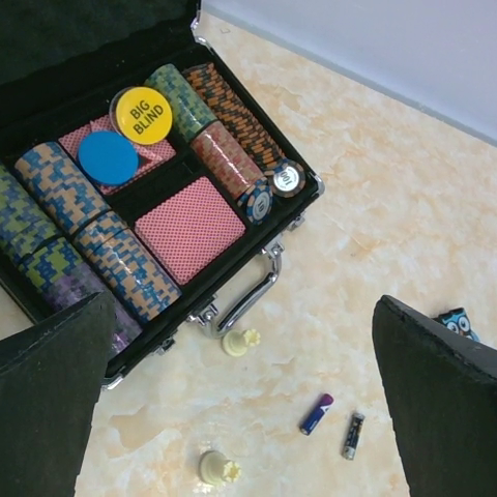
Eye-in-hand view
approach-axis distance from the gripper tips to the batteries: 6.7 centimeters
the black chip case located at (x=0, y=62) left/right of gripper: Left
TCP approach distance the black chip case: 23.1 centimeters
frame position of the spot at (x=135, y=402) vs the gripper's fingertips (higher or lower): Lower
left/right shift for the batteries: Right: 7.1 centimeters
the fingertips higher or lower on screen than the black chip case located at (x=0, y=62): Lower
